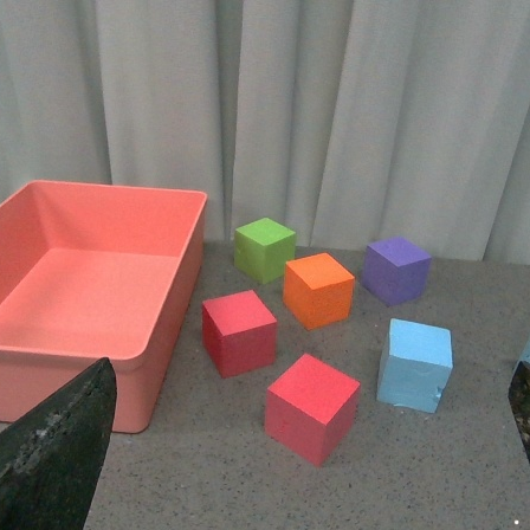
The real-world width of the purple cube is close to 8 cm.
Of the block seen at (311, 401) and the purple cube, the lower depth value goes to the block.
